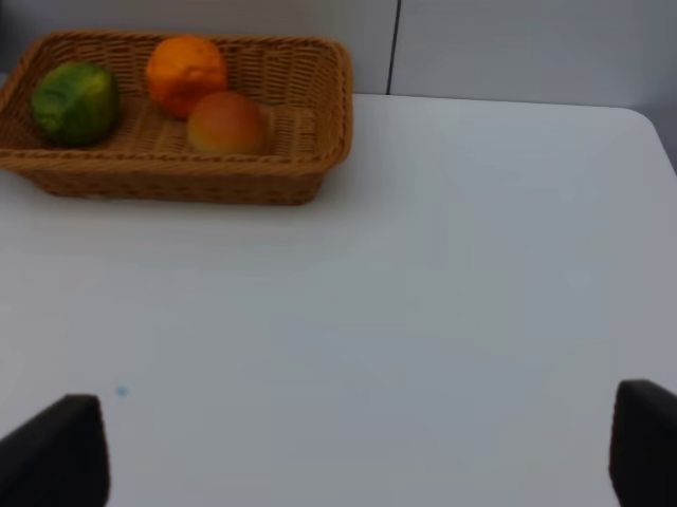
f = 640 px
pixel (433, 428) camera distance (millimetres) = 409
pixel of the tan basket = (181, 180)
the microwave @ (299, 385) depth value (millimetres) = not in this picture
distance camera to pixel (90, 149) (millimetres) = 560
